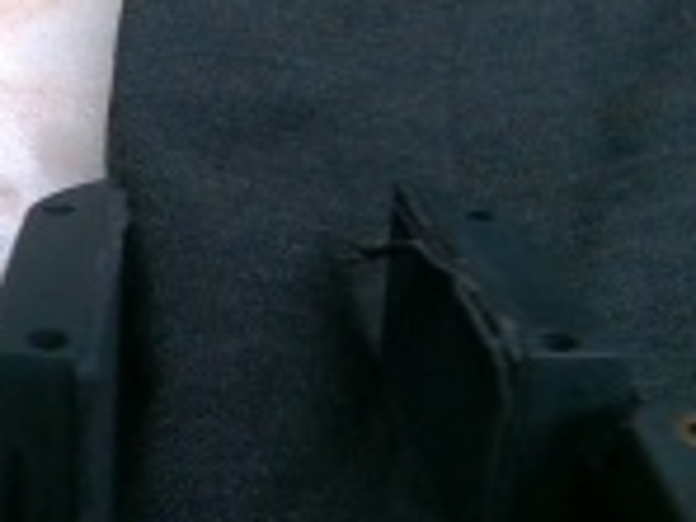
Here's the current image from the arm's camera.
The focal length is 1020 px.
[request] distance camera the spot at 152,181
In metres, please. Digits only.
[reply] 0.092
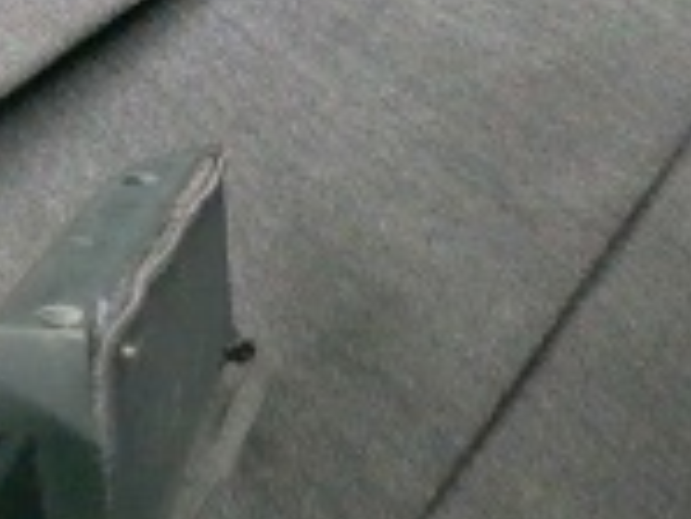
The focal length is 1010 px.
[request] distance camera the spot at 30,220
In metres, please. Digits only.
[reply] 0.133
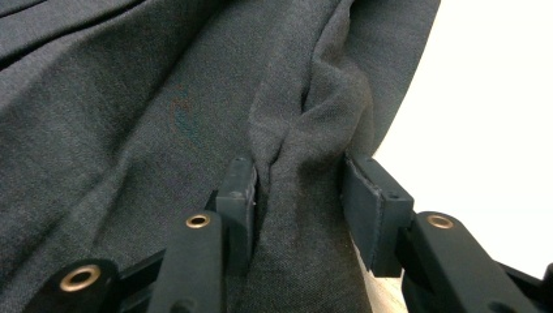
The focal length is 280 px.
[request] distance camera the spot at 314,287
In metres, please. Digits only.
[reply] 0.082
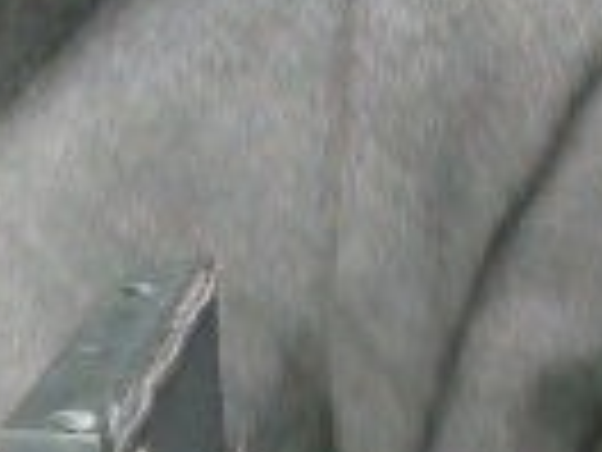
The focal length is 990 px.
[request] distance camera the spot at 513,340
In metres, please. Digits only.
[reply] 0.105
